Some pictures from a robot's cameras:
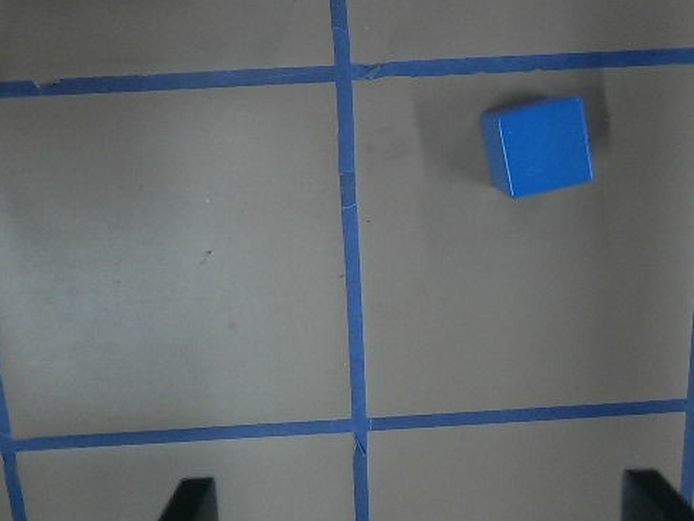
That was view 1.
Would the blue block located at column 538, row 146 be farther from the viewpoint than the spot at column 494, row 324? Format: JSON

{"estimate": false}

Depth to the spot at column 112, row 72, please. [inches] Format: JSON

{"estimate_in": 16.2}

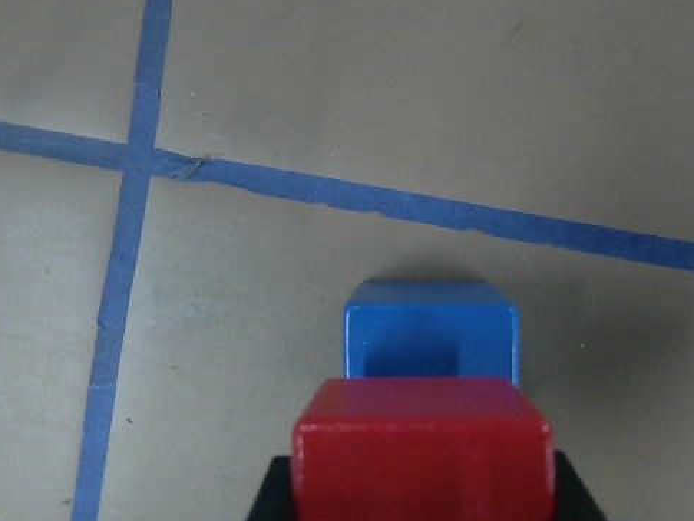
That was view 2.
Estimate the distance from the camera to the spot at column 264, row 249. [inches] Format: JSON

{"estimate_in": 9.4}

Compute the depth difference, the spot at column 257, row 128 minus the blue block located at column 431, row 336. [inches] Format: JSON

{"estimate_in": 1.9}

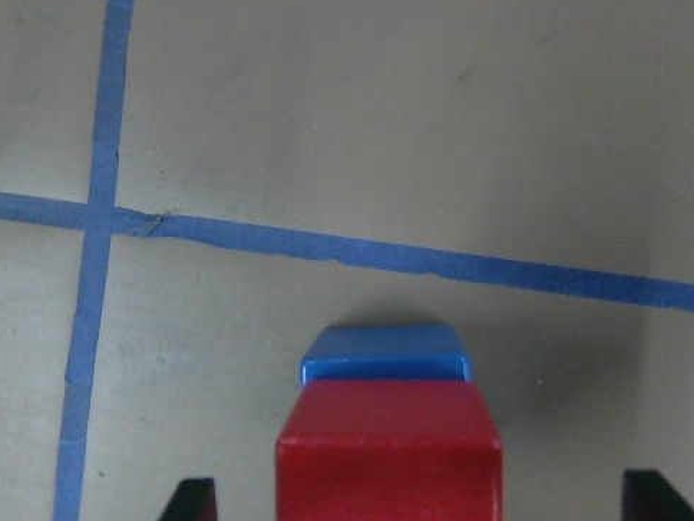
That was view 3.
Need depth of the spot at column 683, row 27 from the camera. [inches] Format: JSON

{"estimate_in": 8.9}

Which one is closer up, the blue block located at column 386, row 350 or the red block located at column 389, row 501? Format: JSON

{"estimate": "red block"}

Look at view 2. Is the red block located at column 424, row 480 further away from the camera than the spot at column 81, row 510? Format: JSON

{"estimate": false}

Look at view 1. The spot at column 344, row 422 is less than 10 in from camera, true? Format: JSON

{"estimate": false}

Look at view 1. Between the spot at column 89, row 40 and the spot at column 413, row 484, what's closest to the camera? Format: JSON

{"estimate": "spot at column 89, row 40"}

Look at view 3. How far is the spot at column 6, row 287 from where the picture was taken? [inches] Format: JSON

{"estimate_in": 9.8}

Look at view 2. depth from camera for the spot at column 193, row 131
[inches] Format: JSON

{"estimate_in": 9.3}

